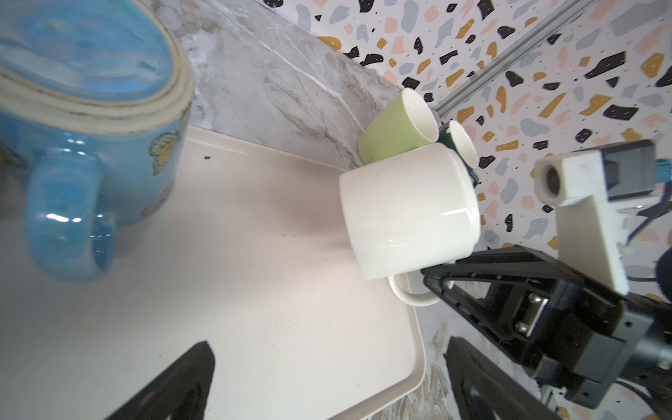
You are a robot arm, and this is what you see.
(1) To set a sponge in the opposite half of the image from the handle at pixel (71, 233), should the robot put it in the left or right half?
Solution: right
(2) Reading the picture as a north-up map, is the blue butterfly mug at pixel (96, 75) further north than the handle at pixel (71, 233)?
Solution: yes
